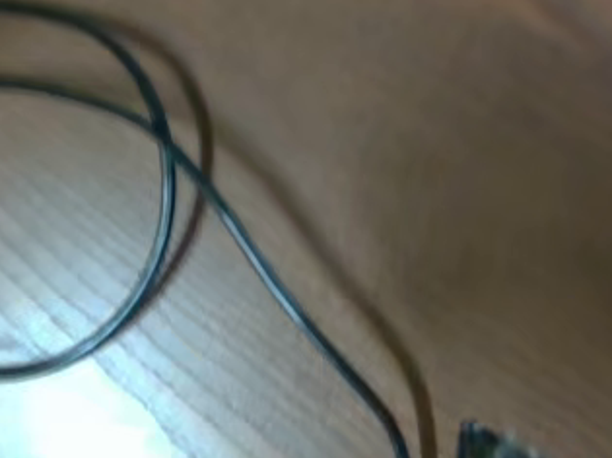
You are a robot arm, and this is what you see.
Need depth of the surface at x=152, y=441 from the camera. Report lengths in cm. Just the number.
20.5

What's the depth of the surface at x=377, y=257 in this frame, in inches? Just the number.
8.1

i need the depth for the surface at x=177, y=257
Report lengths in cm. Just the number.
20.8

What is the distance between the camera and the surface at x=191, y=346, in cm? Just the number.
20.6

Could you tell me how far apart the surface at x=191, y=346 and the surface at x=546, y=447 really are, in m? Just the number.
0.113

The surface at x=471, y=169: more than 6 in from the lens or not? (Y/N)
Y

